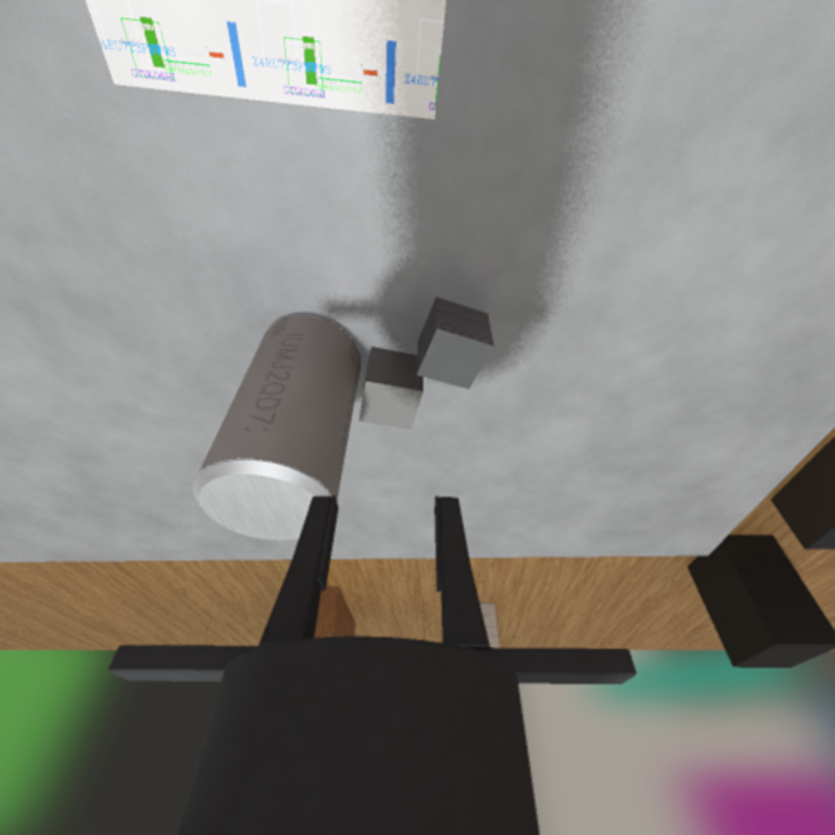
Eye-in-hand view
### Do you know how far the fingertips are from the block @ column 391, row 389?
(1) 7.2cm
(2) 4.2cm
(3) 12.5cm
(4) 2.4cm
(3) 12.5cm

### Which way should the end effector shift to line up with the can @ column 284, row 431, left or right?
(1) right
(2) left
(2) left

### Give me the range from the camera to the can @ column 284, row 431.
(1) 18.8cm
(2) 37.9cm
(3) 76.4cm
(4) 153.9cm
(1) 18.8cm

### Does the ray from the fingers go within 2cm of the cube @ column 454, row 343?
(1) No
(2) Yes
(1) No

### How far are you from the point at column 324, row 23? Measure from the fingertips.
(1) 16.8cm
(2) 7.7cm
(1) 16.8cm

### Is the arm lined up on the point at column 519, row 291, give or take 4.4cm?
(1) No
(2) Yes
(1) No

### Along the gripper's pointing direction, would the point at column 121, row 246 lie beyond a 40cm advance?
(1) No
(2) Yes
(1) No

